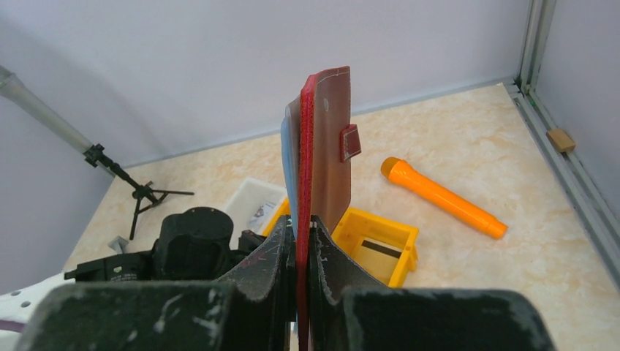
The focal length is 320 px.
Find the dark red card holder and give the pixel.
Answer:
(325,153)

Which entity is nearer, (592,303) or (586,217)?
(592,303)

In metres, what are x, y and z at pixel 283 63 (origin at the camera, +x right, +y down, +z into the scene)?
(-0.061, -0.262, 0.722)

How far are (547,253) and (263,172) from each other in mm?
566

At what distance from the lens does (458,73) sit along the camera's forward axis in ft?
2.331

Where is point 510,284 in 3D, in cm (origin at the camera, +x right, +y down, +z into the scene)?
(28.5, 15.2, 44.4)

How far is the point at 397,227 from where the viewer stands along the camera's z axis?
47.1 cm

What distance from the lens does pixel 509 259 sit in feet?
1.520

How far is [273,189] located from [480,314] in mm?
591

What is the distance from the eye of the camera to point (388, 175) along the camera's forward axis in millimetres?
592

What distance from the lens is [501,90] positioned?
0.671m

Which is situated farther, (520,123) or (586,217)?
(520,123)

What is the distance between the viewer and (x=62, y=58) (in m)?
0.752

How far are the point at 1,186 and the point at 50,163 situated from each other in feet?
0.436

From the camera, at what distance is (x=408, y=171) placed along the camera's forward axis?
571 millimetres

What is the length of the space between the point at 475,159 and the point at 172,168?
2.560 ft

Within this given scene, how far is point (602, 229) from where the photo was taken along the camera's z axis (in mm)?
454

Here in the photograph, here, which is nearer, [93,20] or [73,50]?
[93,20]
